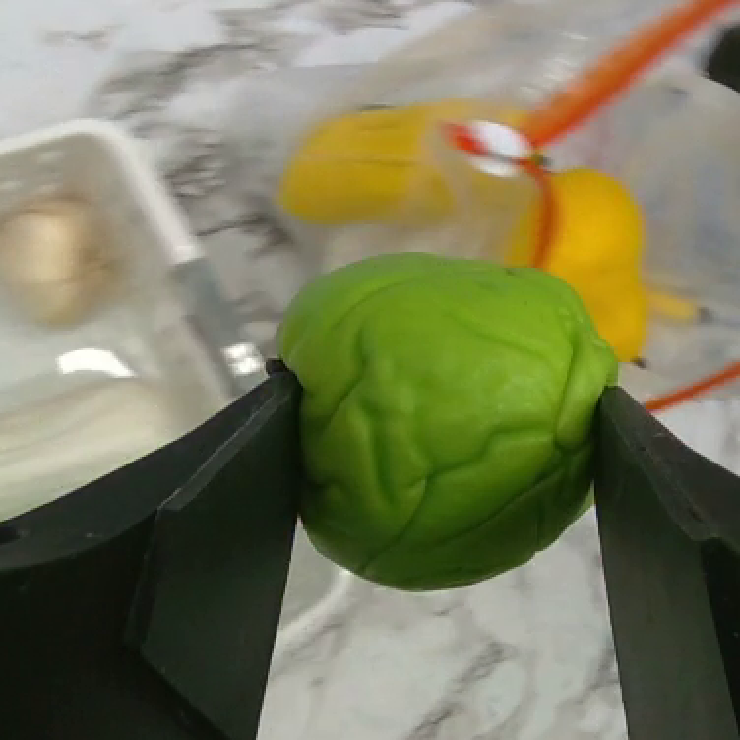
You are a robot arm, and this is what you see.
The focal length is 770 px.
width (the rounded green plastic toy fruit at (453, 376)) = 5.2 cm.
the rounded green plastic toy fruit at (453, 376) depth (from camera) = 12.4 cm.
